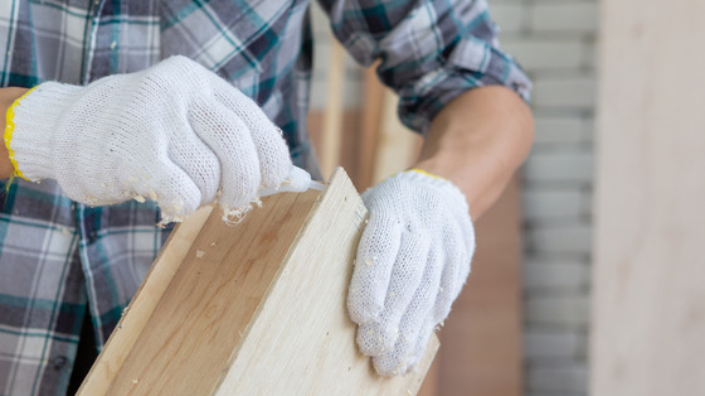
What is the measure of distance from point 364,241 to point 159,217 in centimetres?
34

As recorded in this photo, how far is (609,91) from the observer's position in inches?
77.7

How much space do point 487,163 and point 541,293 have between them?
4.28ft

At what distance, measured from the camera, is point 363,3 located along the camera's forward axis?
1.16 m

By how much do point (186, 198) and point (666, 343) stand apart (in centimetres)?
161

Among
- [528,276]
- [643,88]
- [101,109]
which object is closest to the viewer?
[101,109]

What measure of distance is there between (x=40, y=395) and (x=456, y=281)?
0.54 m

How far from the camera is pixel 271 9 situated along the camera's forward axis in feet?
3.43

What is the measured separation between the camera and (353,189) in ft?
2.75

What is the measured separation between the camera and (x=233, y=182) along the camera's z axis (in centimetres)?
72

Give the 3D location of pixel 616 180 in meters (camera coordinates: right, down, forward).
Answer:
(0.63, -0.04, 1.99)

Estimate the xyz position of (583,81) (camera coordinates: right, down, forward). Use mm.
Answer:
(628, -318, 2253)

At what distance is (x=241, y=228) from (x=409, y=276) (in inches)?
7.3

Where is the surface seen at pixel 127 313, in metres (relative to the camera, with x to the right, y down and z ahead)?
(-0.22, 0.11, 0.80)

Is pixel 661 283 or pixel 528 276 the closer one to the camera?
pixel 661 283

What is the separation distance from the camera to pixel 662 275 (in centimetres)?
199

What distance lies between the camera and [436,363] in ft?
7.02

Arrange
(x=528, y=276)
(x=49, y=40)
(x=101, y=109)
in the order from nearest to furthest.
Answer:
1. (x=101, y=109)
2. (x=49, y=40)
3. (x=528, y=276)

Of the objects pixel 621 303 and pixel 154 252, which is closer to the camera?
pixel 154 252

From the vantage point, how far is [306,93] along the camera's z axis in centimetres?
123

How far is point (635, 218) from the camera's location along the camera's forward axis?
1986 millimetres

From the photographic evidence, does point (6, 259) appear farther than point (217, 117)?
Yes

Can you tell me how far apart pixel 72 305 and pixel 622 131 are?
1.42m
